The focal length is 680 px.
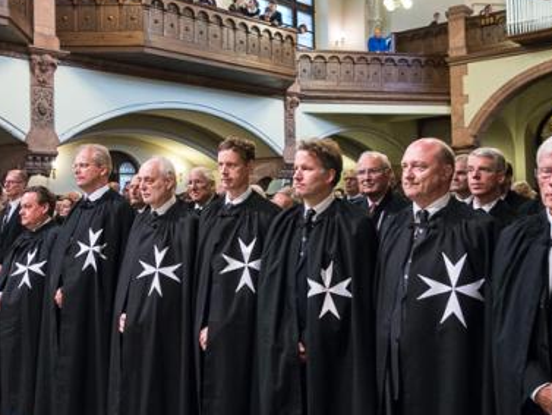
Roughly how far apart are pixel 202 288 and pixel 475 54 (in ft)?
40.8

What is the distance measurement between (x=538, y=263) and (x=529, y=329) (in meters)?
0.22

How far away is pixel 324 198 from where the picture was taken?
297 cm

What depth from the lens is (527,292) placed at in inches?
92.9

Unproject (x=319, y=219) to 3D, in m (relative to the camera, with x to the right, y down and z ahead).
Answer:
(0.19, 0.05, 2.95)

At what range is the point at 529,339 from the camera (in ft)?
7.63

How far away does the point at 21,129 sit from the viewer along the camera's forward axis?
900cm

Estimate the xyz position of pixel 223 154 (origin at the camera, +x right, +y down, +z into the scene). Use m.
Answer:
(-0.25, -0.25, 3.22)

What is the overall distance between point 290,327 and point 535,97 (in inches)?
586

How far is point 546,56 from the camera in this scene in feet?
44.3

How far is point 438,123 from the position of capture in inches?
667

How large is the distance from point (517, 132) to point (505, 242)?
49.0 ft

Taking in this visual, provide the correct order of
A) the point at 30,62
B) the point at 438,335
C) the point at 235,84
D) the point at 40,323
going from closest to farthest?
the point at 438,335
the point at 40,323
the point at 30,62
the point at 235,84

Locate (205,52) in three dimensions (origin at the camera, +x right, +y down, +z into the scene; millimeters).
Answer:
(-1149, -2524, 10974)

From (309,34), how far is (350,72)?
371 centimetres

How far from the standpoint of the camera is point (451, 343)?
2.54 metres

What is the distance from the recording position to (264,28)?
12.2m

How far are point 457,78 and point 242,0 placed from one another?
16.2 feet

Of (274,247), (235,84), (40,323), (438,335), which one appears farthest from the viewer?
(235,84)

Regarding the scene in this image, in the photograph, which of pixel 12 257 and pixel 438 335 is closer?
pixel 438 335

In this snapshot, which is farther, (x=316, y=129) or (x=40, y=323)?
(x=316, y=129)

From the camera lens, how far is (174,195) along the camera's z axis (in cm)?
361

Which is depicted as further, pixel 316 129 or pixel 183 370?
pixel 316 129
